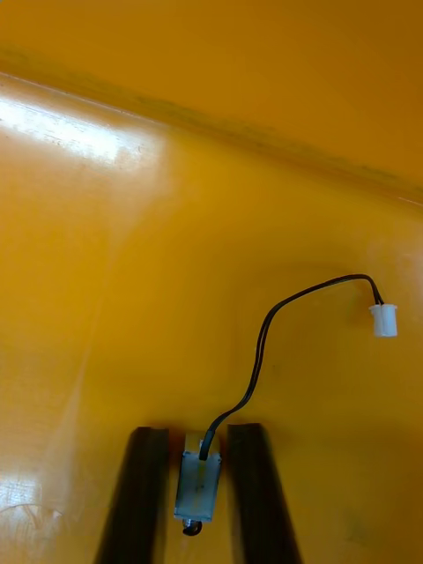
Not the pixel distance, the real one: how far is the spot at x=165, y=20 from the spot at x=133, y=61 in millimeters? 12
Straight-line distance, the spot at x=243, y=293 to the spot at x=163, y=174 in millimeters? 38
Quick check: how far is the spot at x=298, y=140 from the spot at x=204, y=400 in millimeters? 75
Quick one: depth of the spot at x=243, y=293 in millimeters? 94
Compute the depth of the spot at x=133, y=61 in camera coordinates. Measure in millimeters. 84
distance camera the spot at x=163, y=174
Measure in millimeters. 89
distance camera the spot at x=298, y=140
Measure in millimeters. 88
